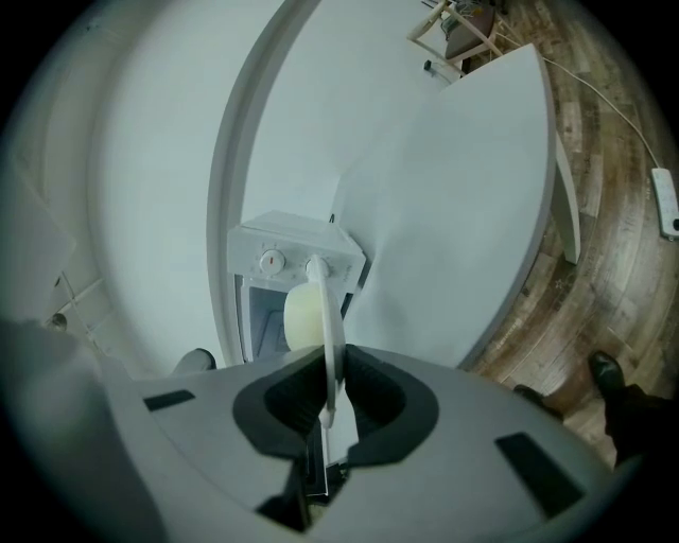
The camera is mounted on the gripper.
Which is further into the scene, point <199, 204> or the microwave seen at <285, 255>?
point <199, 204>

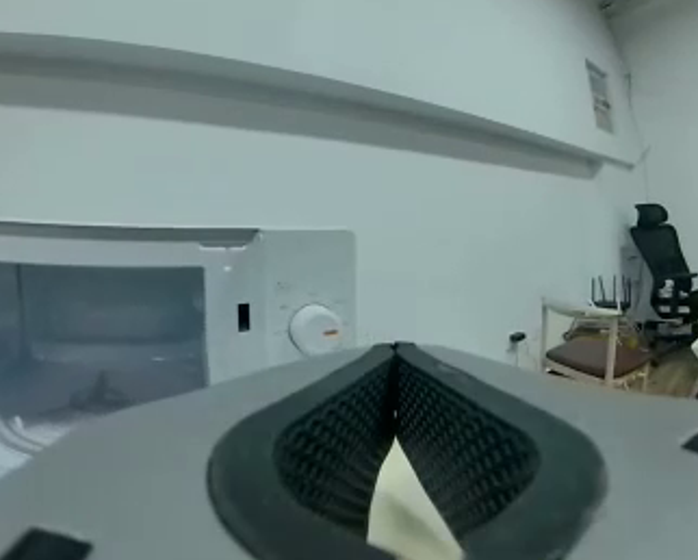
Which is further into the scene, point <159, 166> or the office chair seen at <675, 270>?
office chair seen at <675, 270>

